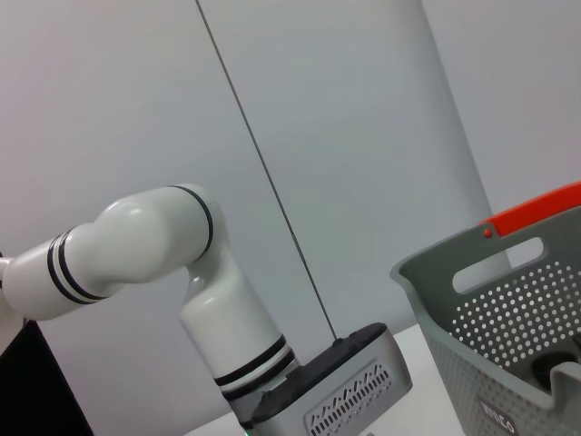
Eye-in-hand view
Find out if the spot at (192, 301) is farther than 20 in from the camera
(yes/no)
no

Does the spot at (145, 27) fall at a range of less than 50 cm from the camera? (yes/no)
no

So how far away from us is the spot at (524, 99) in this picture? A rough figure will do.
It's roughly 75 cm from the lens.

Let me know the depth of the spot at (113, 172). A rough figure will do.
Approximately 79 cm.

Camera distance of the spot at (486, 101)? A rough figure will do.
The camera is 79 cm from the spot at (486, 101).

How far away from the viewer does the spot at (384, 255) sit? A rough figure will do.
87 cm.

